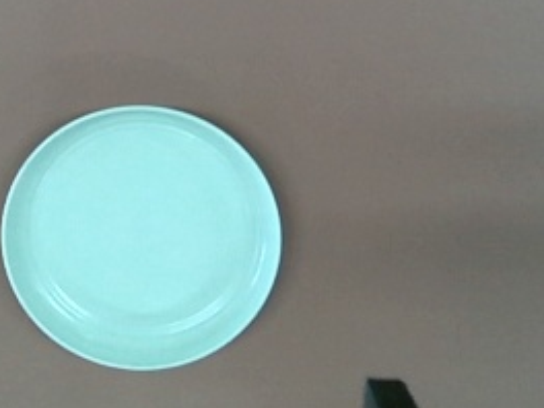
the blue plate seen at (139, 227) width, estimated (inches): 7.7
